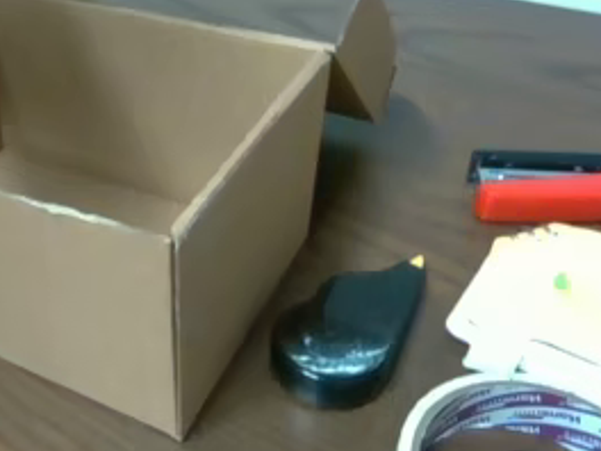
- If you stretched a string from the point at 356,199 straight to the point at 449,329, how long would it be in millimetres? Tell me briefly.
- distance from the point at 356,199 to the point at 449,329 is roughly 99 mm
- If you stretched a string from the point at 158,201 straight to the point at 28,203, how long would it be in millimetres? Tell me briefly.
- distance from the point at 158,201 to the point at 28,203 is roughly 165 mm
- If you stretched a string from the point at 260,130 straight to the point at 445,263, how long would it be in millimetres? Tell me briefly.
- distance from the point at 260,130 to the point at 445,263 is roughly 143 mm
